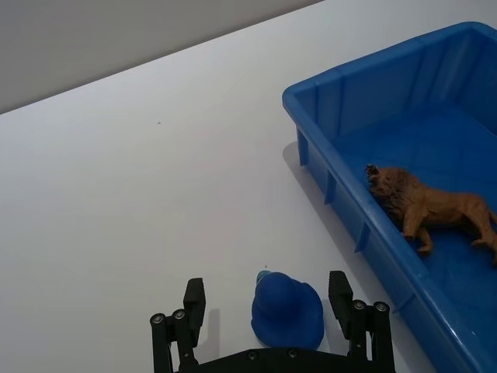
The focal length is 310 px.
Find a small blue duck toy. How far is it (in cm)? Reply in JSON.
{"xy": [287, 307], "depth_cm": 16.8}
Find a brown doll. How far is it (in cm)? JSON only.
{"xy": [418, 207], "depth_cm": 20.0}
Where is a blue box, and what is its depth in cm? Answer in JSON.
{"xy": [411, 105], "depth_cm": 28.5}
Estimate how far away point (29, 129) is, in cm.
37.1
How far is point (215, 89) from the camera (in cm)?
36.6
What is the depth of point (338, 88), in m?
0.24
